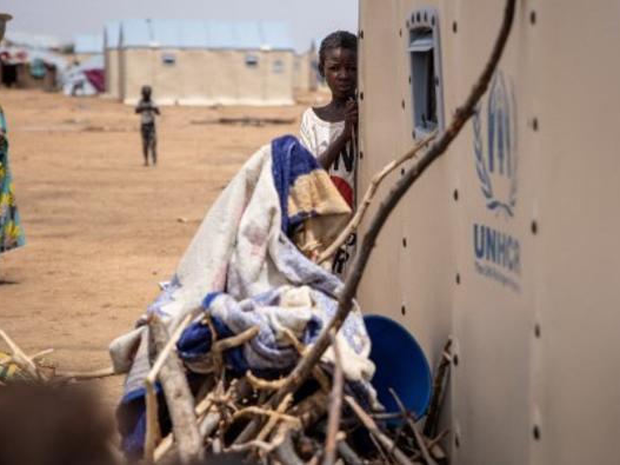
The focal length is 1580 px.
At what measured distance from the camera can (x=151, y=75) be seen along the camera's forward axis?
54019 mm

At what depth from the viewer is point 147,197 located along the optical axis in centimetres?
1885

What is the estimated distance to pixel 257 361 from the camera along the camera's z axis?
4.56 m

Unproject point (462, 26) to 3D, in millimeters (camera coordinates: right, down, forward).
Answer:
(442, -596, 4565)

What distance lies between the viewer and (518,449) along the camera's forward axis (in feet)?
13.3

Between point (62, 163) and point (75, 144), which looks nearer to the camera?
point (62, 163)

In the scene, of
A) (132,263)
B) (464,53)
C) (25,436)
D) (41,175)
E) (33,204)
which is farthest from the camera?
(41,175)

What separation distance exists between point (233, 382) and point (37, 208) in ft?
42.9

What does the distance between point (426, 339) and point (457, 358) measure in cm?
50

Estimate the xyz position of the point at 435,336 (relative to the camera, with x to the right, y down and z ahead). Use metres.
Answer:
(0.41, 0.34, 5.11)

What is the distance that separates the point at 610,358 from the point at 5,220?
8.09 m

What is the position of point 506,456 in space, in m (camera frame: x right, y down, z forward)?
(0.52, 0.59, 4.19)

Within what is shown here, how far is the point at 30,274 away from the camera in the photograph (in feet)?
38.9

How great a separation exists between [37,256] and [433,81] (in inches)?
326

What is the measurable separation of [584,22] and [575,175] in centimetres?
34

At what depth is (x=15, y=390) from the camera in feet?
6.15

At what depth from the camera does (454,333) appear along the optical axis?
4780 millimetres

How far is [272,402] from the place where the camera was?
14.4 ft

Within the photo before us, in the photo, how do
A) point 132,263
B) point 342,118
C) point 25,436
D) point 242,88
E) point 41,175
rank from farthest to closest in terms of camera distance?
1. point 242,88
2. point 41,175
3. point 132,263
4. point 342,118
5. point 25,436

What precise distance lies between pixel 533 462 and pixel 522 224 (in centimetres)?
59

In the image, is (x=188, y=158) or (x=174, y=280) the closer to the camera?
(x=174, y=280)

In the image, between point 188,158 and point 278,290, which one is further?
point 188,158

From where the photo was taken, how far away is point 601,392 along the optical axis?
131 inches
